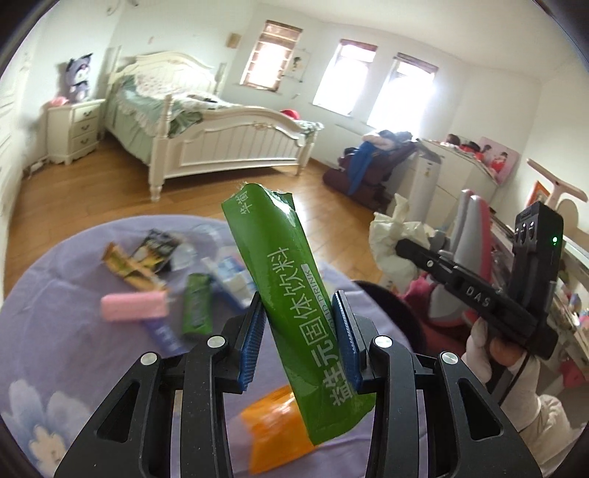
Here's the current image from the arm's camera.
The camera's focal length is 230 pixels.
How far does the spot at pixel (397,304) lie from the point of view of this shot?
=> The depth is 56.9 cm.
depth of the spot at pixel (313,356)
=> Depth: 9.4 cm.
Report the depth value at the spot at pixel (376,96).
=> Somewhere near 276.7 cm.
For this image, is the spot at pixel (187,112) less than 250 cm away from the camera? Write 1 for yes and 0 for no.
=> 1
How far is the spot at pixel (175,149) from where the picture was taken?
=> 123.8 cm.
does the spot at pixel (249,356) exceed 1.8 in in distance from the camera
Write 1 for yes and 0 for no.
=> 1
